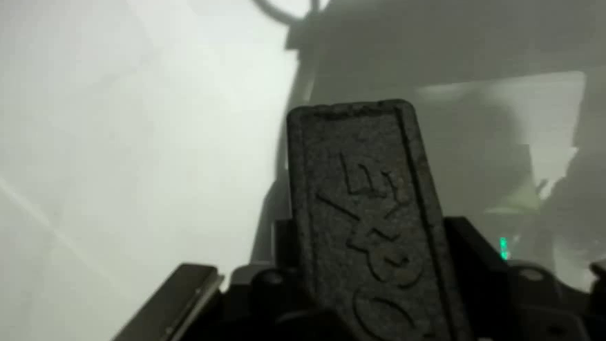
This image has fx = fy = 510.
Query: Range to the surface at (443, 235), in centimeters? Just the number.
Result: 15.5
Query: How far does the surface at (510, 279) lie from the point of view of this shot, in centimeters? Just the number.
Result: 12.5
Query: For this image, is the camera closer to the surface at (154, 308) or not, when compared with the surface at (459, 225)? Answer yes or no.
Result: yes
Query: How far are the surface at (510, 279) and the eraser @ (365, 219) from each other, in centimeters? Just the number.
Result: 4.7
Query: Estimate the distance that separates the surface at (459, 225) and the surface at (360, 319). Measure in centimeters. Just the number.
Result: 4.4
Query: Tell me the distance between the camera and the eraser @ (365, 219). Measure in centimeters. Just the number.
Result: 15.8
Query: Checking: how far is the surface at (419, 311) from my camera right now, in centimeters? Just the number.
Result: 14.2
